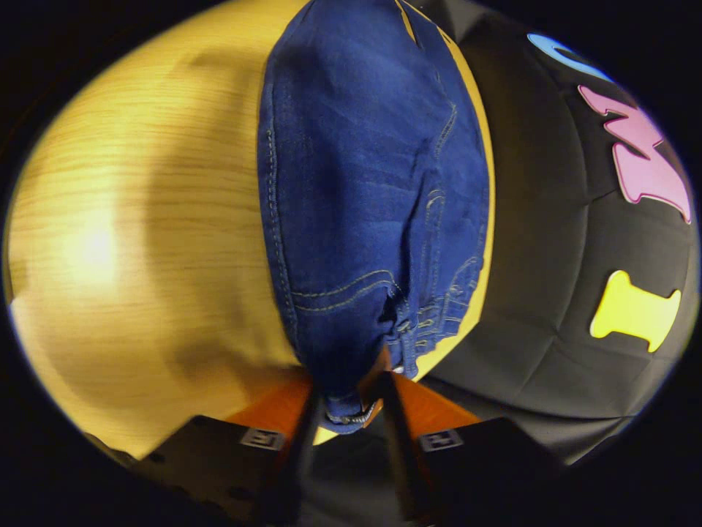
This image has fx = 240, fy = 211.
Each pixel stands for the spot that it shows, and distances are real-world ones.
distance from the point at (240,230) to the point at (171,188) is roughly 3.8 cm
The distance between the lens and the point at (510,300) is 46.0 cm.
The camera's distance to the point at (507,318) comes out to 46.9 cm.
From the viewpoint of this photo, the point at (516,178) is 39.1 cm away.
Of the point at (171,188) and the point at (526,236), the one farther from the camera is the point at (526,236).
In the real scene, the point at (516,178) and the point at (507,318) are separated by 37.6 cm, point to point.
